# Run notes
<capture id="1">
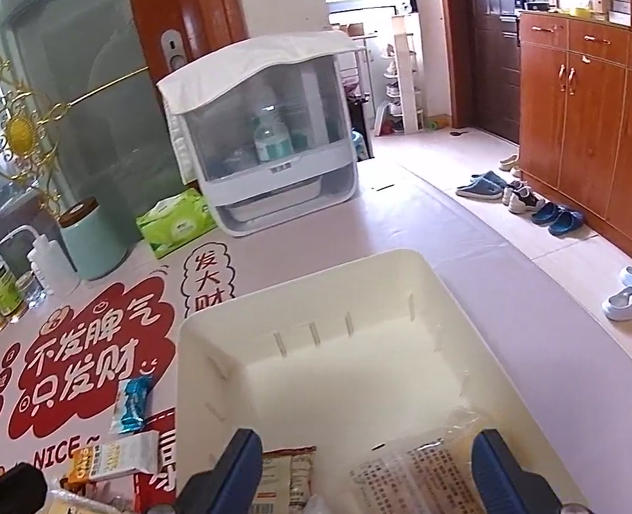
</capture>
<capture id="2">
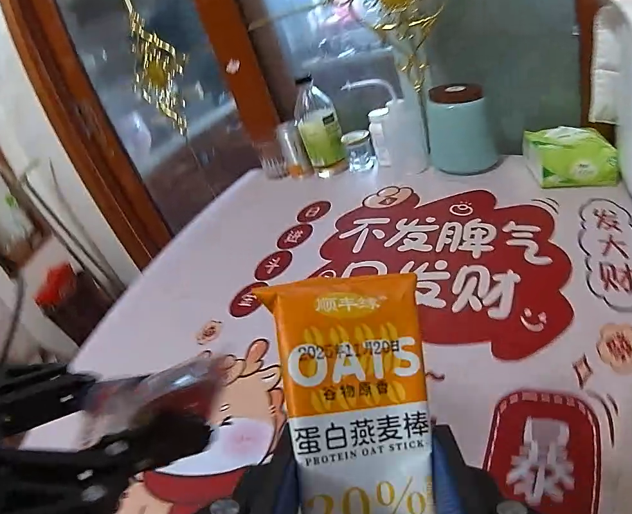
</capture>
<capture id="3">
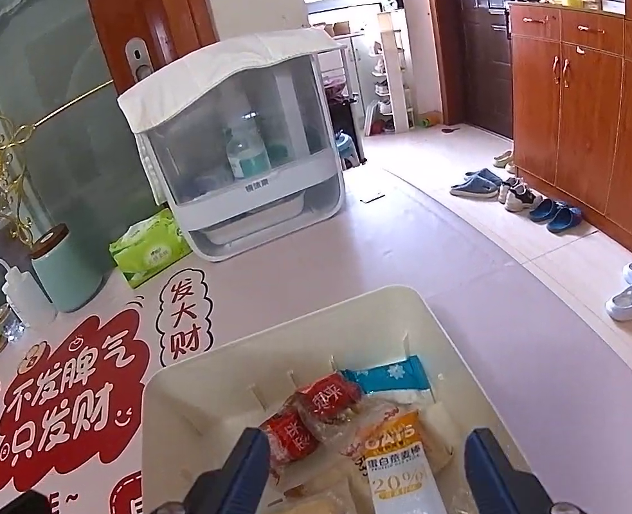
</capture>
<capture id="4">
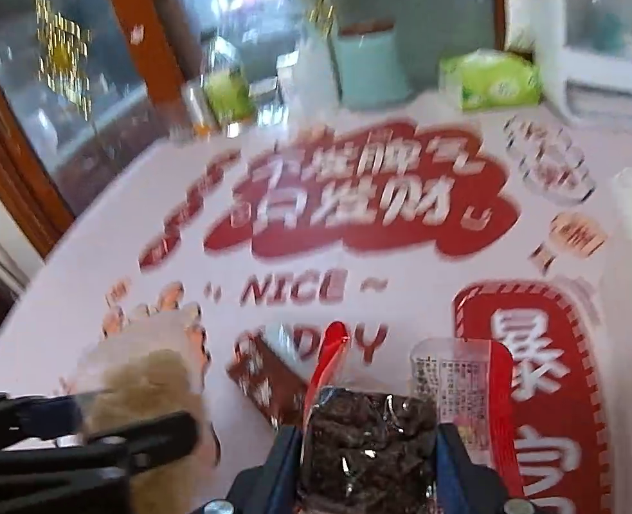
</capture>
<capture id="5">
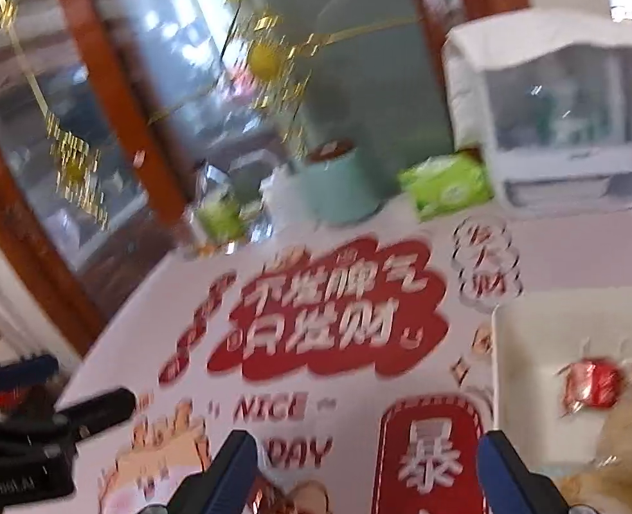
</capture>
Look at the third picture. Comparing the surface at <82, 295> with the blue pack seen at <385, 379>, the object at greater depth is the surface at <82, 295>.
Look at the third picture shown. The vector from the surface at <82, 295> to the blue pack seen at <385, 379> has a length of 21.6 in.
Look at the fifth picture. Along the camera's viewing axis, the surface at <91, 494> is 14.5 in out.
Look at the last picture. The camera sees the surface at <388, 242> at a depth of 23.0 in.
